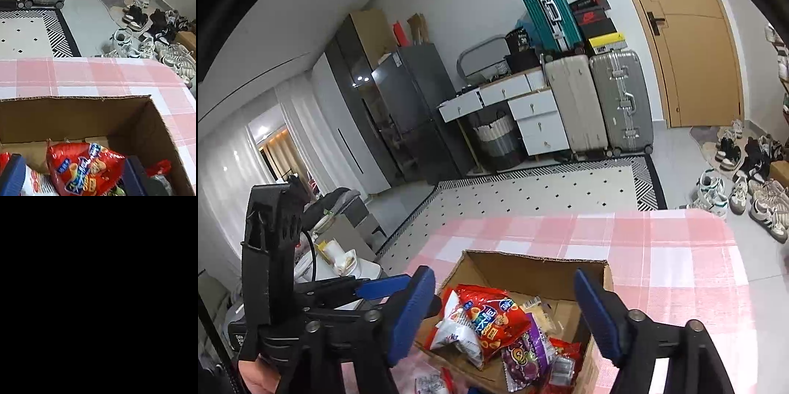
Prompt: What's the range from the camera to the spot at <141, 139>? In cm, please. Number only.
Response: 36.3

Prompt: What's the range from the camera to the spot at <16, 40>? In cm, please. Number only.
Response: 148.4

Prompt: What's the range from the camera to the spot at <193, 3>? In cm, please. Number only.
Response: 216.5

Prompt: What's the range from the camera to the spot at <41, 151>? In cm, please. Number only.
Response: 33.4

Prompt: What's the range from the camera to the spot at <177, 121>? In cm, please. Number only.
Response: 50.9

